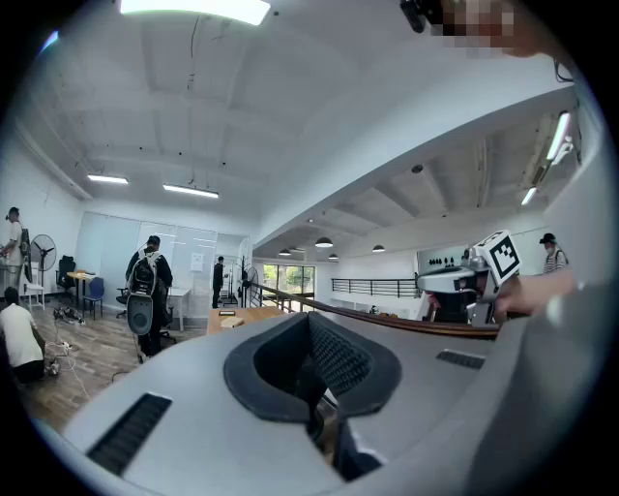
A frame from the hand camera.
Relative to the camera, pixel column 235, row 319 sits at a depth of 1.408 meters.
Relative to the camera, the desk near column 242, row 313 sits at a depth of 1.729 meters.
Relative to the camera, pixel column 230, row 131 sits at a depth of 2.077 meters.
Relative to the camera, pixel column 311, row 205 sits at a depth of 1.810 meters.
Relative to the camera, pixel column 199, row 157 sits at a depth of 2.483 meters.
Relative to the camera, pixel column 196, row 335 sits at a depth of 2.217 meters.
